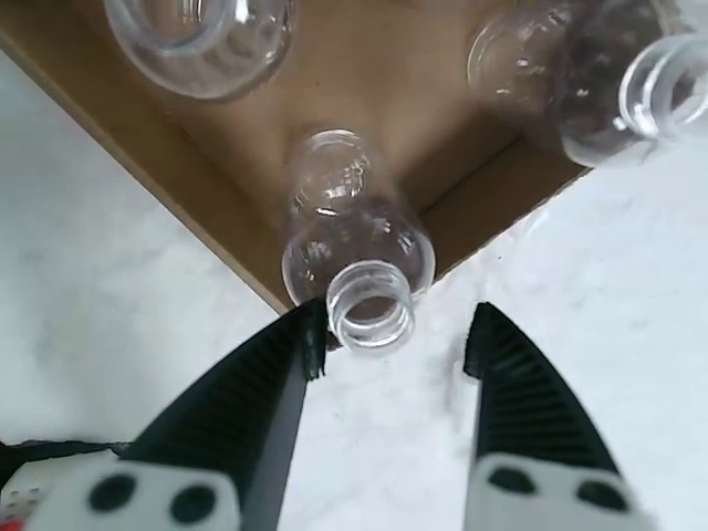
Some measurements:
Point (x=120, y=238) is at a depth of 23.0 centimeters.
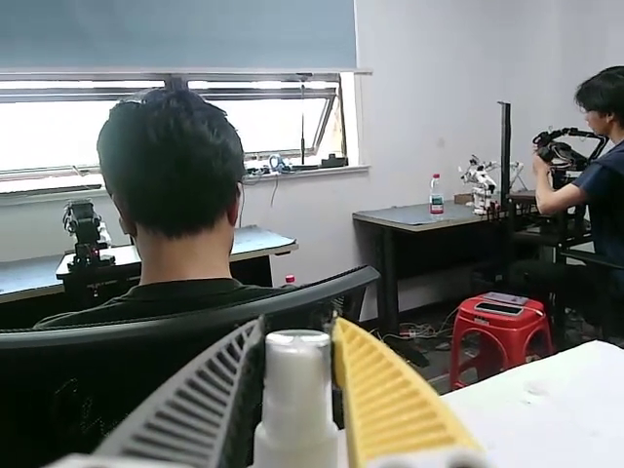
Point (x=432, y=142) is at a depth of 232.8 centimeters.
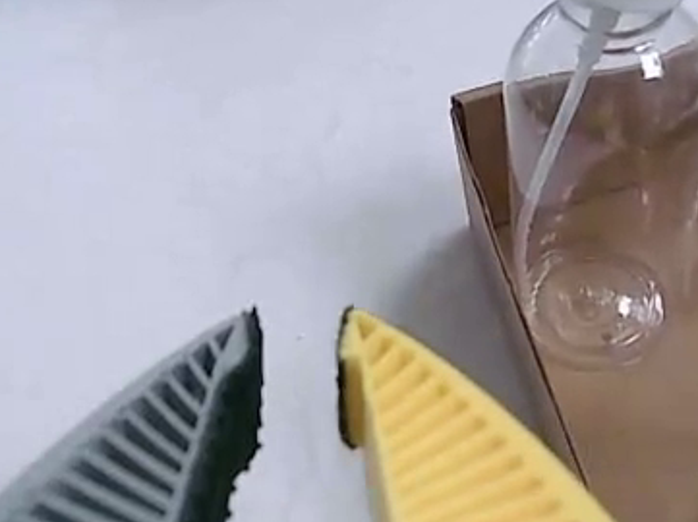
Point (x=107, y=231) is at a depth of 28.6 centimeters.
